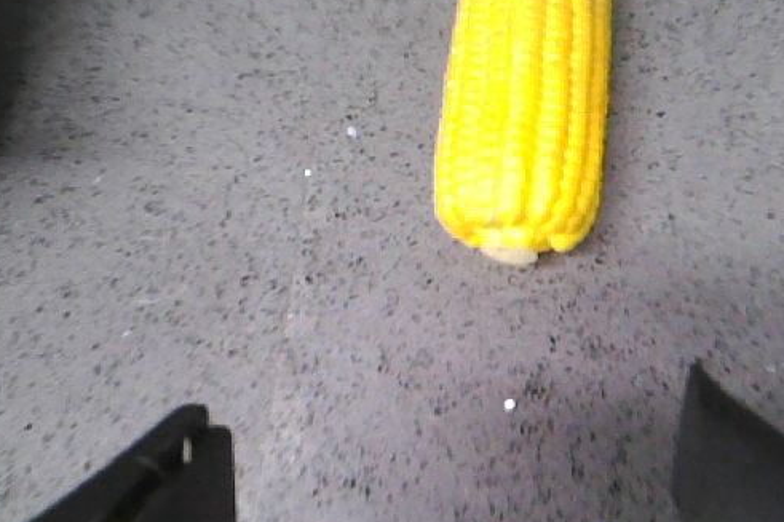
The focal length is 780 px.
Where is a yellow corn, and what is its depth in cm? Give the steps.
Location: (522, 130)
Edge pixels: (448, 60), (608, 73)
Apparent size = √((608 - 448)² + (73 - 60)²) = 161 px
Actual size ≈ 4.9 cm
Distance = focal length · actual size / apparent size = 780 · 4.9 / 161 = 23.7 cm
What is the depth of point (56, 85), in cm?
30.2
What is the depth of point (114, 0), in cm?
31.1
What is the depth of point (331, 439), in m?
0.25
